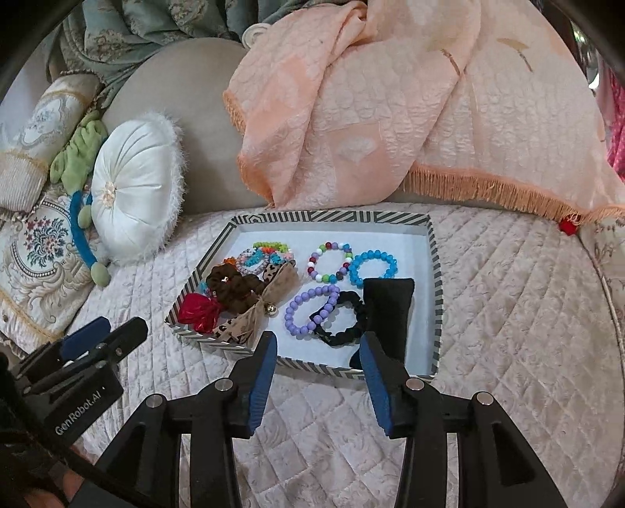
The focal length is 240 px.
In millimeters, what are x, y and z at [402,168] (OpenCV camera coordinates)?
(136, -169, 327)

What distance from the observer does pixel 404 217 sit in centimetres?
32.0

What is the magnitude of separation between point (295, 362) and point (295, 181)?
0.33m

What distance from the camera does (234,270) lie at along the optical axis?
0.922 feet

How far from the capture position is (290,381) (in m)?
0.23

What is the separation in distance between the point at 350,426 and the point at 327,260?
0.22m

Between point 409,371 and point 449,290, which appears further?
point 449,290

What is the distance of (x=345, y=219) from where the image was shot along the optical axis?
0.35 metres

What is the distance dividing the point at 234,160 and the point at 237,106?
0.410 feet

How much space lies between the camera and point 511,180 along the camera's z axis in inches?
11.02

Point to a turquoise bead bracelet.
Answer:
[373, 267]

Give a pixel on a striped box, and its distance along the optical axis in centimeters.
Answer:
(436, 273), 24.8 centimeters

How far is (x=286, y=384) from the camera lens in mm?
232

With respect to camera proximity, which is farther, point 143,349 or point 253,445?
point 143,349

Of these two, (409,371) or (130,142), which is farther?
(130,142)

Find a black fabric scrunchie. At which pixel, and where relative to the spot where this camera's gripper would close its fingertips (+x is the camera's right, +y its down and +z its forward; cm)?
(347, 325), offset (3.6, 1.6, 13.3)

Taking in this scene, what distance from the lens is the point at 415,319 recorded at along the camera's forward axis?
0.810 ft

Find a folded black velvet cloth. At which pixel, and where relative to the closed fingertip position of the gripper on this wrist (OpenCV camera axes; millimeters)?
(386,308), offset (70, -6, 98)

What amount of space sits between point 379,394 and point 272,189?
447 mm

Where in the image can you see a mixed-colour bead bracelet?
(331,262)

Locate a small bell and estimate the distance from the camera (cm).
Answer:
(271,309), 28.9 cm

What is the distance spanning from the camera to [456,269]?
0.28m

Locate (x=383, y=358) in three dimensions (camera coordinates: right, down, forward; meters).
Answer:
(0.029, 0.034, 0.094)
